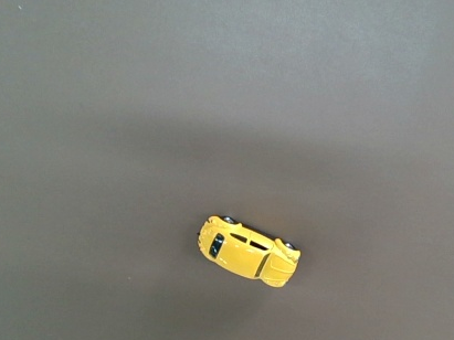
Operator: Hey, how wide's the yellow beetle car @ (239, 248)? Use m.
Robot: About 0.045 m
